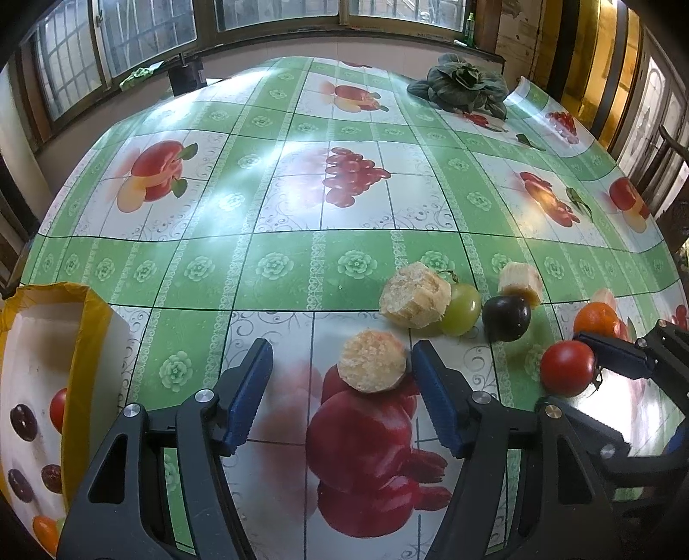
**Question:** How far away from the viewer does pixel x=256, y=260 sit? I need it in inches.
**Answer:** Around 6.3 in.

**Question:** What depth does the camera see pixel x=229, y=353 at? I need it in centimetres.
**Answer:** Around 12.5 cm.

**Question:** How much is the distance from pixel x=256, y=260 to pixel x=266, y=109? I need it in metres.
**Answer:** Around 0.220 m.

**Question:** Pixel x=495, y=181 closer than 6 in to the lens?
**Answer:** No.

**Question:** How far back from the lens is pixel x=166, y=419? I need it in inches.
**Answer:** Around 2.6 in.

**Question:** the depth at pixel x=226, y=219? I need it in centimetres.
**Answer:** Around 18.2 cm.

